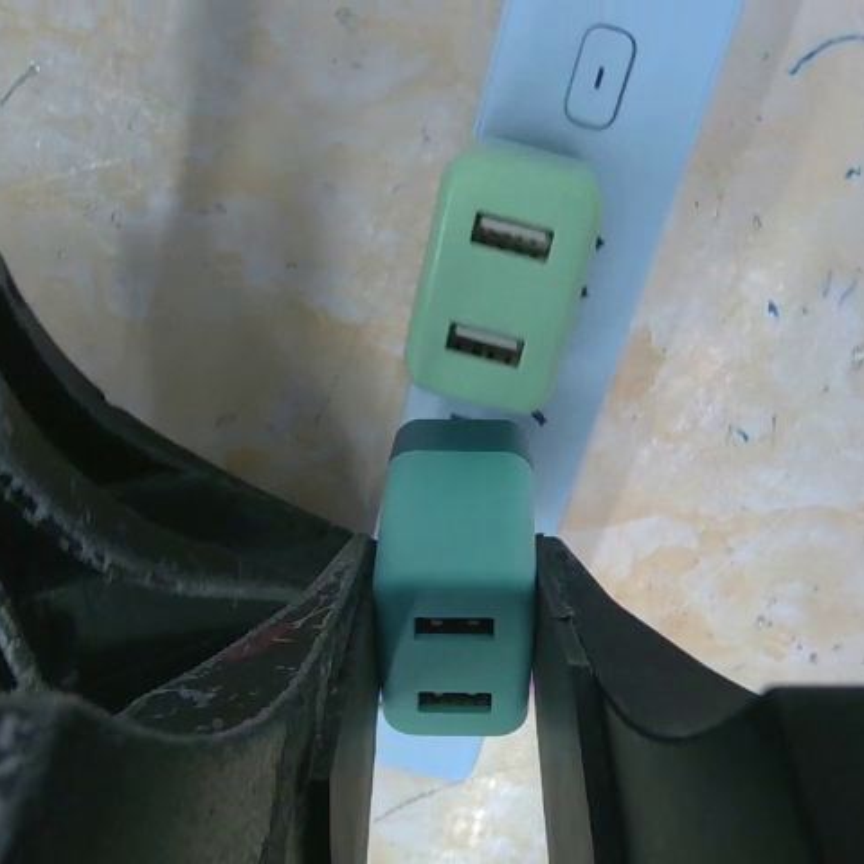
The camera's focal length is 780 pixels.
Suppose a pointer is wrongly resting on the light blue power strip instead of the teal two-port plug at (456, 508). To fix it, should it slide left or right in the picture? Left.
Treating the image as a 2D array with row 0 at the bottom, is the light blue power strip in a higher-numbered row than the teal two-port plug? Yes.
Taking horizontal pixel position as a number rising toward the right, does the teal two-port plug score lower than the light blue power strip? Yes.
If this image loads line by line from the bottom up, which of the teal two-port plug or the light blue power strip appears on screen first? The teal two-port plug.
